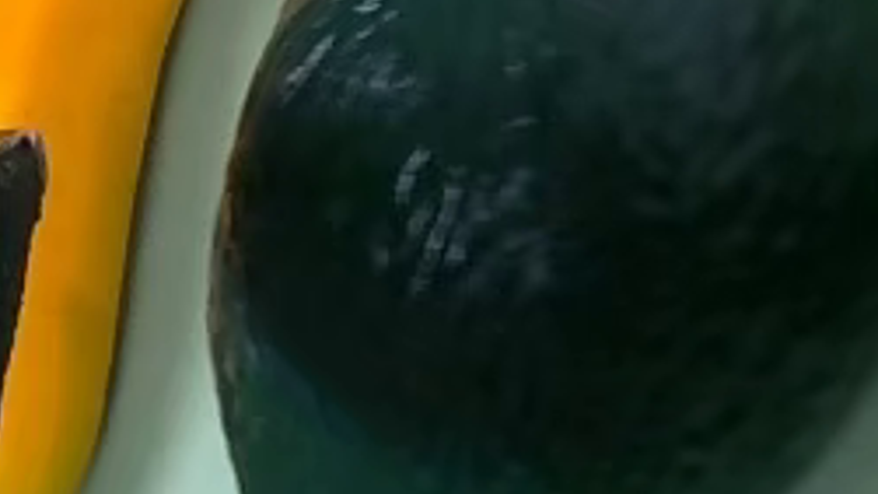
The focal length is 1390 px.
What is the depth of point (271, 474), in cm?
10.4
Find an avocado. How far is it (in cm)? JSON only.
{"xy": [582, 229], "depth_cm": 9.3}
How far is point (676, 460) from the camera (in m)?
0.096
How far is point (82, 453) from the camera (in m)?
0.173
